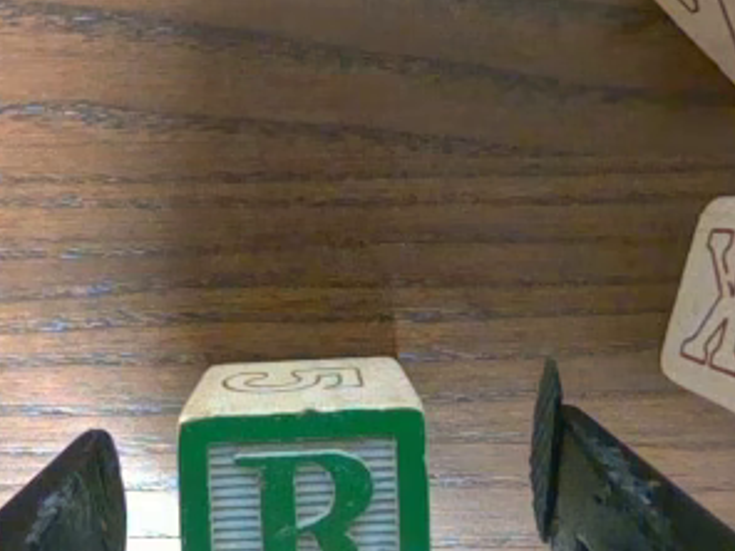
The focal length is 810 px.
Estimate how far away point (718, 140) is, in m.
0.129
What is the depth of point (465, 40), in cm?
12.8
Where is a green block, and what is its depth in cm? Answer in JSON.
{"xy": [301, 435], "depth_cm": 9.6}
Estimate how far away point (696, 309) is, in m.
0.119
